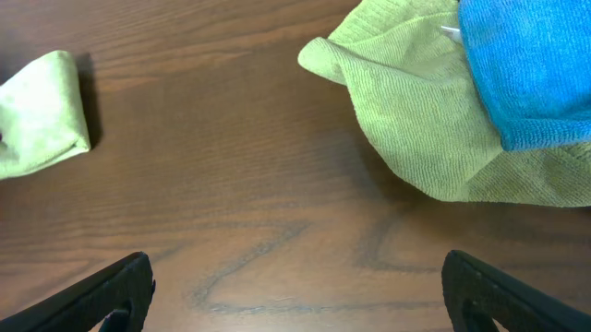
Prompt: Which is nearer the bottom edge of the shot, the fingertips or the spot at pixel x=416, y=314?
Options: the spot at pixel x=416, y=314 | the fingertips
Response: the spot at pixel x=416, y=314

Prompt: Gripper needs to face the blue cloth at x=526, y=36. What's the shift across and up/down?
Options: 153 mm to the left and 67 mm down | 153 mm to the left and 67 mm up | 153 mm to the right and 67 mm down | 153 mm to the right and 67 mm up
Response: 153 mm to the right and 67 mm up

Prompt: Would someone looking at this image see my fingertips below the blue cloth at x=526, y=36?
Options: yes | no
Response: yes

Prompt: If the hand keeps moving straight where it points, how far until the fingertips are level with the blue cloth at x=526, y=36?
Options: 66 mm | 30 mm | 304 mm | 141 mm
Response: 141 mm

